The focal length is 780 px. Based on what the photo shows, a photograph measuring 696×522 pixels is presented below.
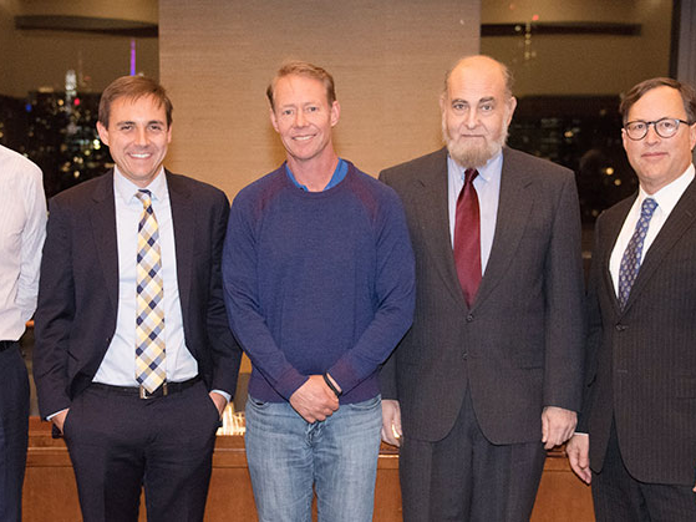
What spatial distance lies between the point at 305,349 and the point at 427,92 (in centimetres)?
359

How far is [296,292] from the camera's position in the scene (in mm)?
2315

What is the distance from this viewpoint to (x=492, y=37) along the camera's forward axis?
584 cm

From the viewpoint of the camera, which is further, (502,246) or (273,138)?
(273,138)

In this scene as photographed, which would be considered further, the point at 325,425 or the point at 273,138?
the point at 273,138

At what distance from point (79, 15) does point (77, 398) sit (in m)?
4.43

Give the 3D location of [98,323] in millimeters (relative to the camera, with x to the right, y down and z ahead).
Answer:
(-755, 189, 2321)

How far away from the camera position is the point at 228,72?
17.9 ft

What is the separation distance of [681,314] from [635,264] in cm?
20

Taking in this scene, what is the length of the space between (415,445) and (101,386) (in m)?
0.99

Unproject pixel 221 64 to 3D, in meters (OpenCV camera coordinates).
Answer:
(-0.90, -1.39, 5.46)

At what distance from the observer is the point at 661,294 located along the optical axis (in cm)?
233

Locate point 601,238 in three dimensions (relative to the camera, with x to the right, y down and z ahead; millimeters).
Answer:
(852, -75, 2660)

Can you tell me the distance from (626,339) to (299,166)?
112 centimetres

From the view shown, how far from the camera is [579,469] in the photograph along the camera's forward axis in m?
2.64

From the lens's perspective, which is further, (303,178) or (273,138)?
(273,138)

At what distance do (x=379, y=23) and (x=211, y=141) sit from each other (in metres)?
1.44

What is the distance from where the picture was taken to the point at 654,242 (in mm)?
2376

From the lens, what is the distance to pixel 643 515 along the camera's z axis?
2436 mm

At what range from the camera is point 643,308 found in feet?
7.74

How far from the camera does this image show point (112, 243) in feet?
7.72
